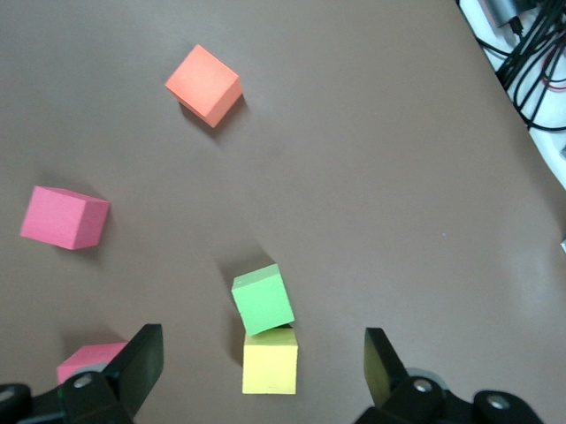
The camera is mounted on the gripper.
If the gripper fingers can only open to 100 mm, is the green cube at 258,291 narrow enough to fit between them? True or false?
true

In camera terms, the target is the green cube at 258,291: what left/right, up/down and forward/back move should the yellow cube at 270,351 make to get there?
13 mm to the left, 71 mm up and 1 mm back

